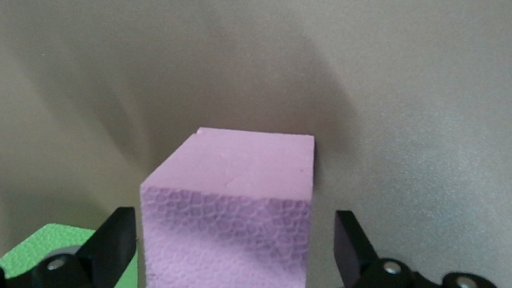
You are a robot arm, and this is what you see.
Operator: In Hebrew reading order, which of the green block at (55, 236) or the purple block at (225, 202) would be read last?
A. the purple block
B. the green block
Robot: B
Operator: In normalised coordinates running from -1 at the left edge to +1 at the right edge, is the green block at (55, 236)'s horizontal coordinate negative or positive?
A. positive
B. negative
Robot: B
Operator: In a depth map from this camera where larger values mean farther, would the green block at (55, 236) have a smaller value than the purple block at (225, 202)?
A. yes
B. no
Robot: B
